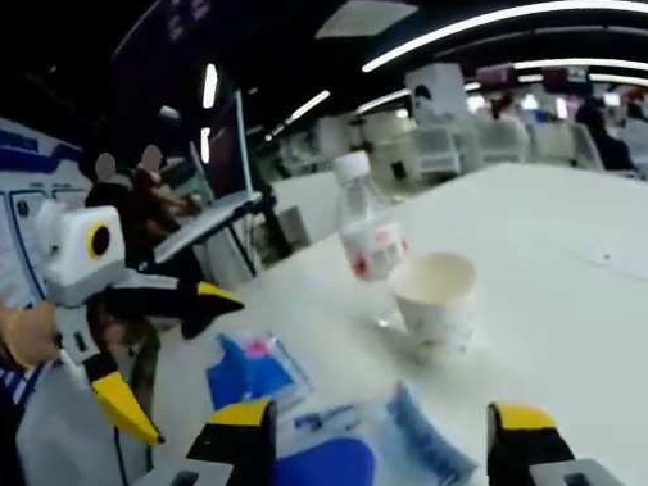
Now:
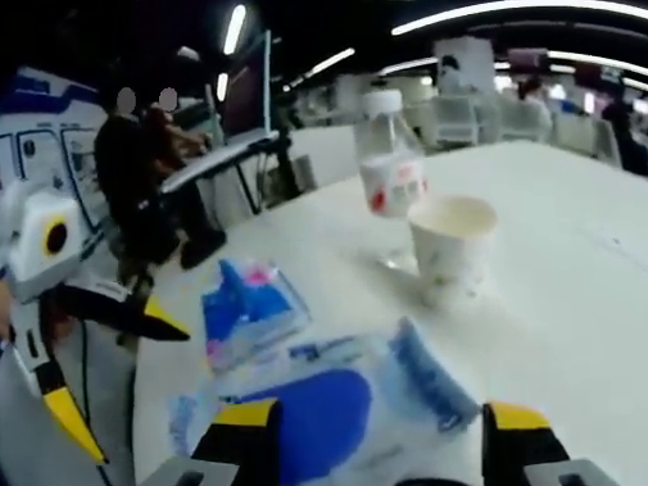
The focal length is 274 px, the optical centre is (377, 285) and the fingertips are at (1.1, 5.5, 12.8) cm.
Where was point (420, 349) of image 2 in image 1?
[415, 413]
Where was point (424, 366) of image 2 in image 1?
[420, 429]
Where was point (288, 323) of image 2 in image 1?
[290, 395]
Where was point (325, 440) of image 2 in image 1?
out of view
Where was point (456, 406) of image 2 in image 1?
[453, 465]
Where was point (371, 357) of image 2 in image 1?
[371, 422]
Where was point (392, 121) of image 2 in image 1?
[363, 184]
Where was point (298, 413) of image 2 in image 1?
[308, 481]
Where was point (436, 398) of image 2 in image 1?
[435, 459]
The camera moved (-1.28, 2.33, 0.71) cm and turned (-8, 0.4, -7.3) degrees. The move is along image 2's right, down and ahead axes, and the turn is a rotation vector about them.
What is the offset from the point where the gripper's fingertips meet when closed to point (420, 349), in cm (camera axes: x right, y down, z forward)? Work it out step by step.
Match in image 1: (415, 413)
Lens distortion: too large to triangulate
Depth by eye ≈ 17.3 cm
Right of the camera = (x − centre x) × depth ÷ focal length = (420 − 377) × 17.3 ÷ 274 = 2.7 cm
Down from the camera = (y − centre y) × depth ÷ focal length = (349 − 285) × 17.3 ÷ 274 = 4.0 cm
Offset = (right, down, depth) − fingertips = (2.7, 4.0, 17.3) − (1.1, 5.5, 12.8) = (1.6, -1.5, 4.5) cm
Would the fingertips close on that exact spot? no
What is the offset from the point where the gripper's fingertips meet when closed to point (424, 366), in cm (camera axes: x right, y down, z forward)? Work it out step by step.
Match in image 1: (420, 429)
Lens distortion: significant, but it mostly cancels in the depth
With the camera's turn undone = (420, 429) rotated by (8, -0.4, 7.3) degrees = (400, 387)
Disparity in x = 400 − 424 = -24 px
Pixels from centre = 400 − 377 = 23 px
Depth = (focal length × move right − pixels from centre × move ahead) ÷ disparity = (274 × (-1.28) − 23 × 0.71) ÷ (-24) = (-350.72 − 16.33) ÷ (-24) = -367.05 ÷ (-24) = 15.3 cm
Right of the camera ≈ 2.7 cm
Down from the camera ≈ 4.7 cm
Offset = (right, down, depth) − fingertips = (2.7, 4.7, 15.3) − (1.1, 5.5, 12.8) = (1.6, -0.8, 2.5) cm
Would the fingertips close on that exact spot? no
